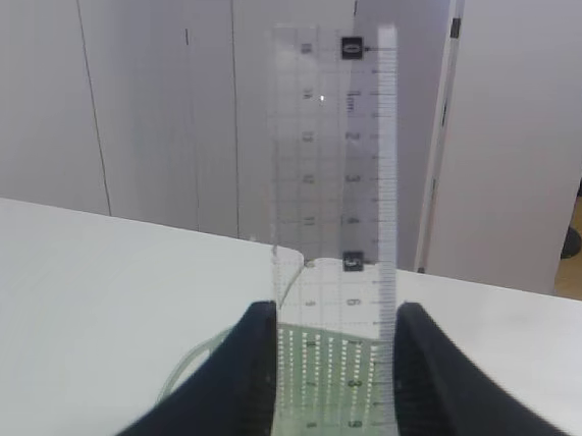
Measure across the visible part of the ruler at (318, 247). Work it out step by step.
Actual size ≈ 2.9 cm
Opposite edges: (273, 247), (395, 247)
Size in pixels = 395 − 273 = 122 px
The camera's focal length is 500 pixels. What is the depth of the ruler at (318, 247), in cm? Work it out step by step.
Depth = focal length × actual size ÷ size in pixels = 500 × 2.9 ÷ 122 = 11.9 cm
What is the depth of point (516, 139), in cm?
148.3
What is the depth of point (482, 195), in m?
1.57
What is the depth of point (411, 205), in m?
1.64
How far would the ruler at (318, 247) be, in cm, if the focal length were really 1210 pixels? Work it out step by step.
Depth = focal length × actual size ÷ size in pixels = 1210 × 2.9 ÷ 122 = 28.8 cm
